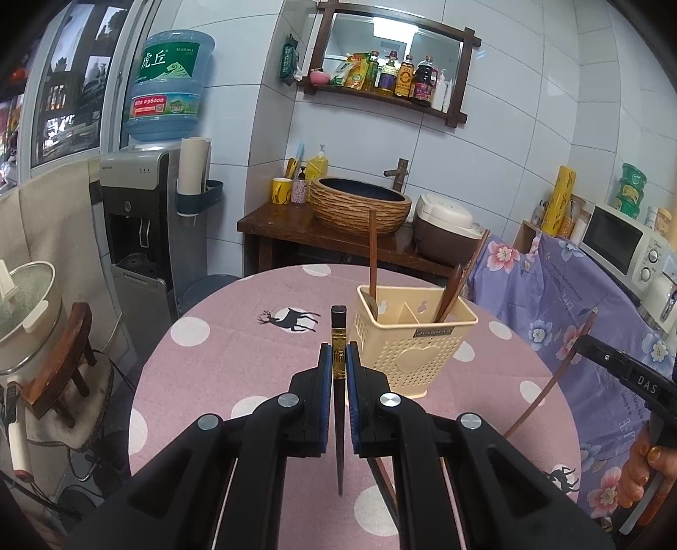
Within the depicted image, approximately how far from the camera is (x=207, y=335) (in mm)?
377

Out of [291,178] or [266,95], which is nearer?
[266,95]

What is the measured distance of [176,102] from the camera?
50.4 centimetres

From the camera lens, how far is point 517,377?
16.16 inches

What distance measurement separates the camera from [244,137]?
0.729m

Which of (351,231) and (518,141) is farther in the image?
(518,141)

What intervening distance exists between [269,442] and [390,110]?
124.8 cm

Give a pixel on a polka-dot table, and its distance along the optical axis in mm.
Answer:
[220,364], 336 mm

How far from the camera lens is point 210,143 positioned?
590mm

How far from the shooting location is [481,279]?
0.797 metres

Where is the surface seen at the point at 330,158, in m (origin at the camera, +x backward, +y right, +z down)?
(-1.104, -0.040, -0.584)

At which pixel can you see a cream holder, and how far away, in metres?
[412, 351], 0.275 metres

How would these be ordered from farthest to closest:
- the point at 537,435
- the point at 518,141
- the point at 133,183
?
the point at 518,141
the point at 133,183
the point at 537,435

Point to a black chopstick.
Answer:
(338, 427)

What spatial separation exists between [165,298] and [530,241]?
1.629m

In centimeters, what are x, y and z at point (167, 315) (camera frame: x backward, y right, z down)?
(-76.8, -60.7, 11.1)

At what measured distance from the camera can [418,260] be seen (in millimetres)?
815

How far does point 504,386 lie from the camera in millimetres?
388

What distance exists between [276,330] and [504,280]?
2.519 feet

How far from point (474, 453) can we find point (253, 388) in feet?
1.063
